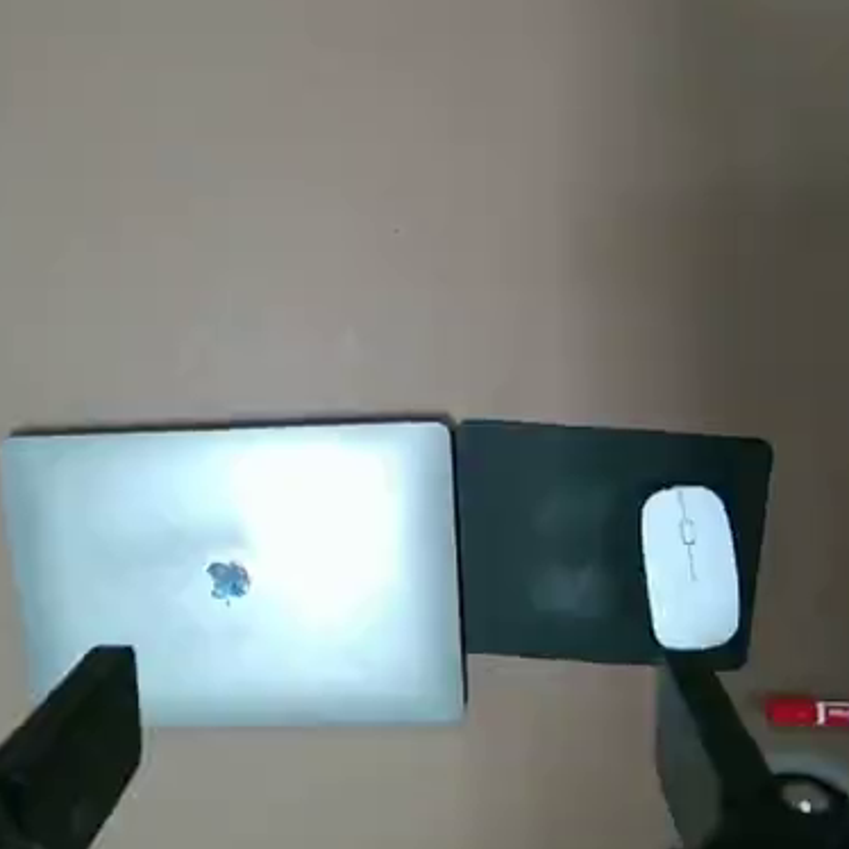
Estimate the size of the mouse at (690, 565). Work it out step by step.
Physical size ≈ 10.8 cm
Edges: (680, 487), (701, 647)
Size in the image = √((701 − 680)² + (647 − 487)²) = 161 px
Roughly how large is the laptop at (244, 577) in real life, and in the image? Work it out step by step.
Physical size ≈ 30.3 cm
Edges: (18, 586), (456, 570)
Size in the image = √((456 − 18)² + (586 − 570)²) = 438 px
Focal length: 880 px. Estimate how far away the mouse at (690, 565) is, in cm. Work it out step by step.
Distance = focal length × physical size / size in the image = 880 × 10.8 / 161 = 59.0 cm
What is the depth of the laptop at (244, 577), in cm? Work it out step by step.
Distance = focal length × physical size / size in the image = 880 × 30.3 / 438 = 60.9 cm
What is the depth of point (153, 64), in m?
0.56
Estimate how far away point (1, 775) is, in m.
0.11
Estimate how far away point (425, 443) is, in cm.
57.4
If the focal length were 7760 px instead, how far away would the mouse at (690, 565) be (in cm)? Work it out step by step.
Distance = focal length × physical size / size in the image = 7760 × 10.8 / 161 = 520.5 cm
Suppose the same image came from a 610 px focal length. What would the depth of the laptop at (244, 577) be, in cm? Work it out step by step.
Distance = focal length × physical size / size in the image = 610 × 30.3 / 438 = 42.2 cm
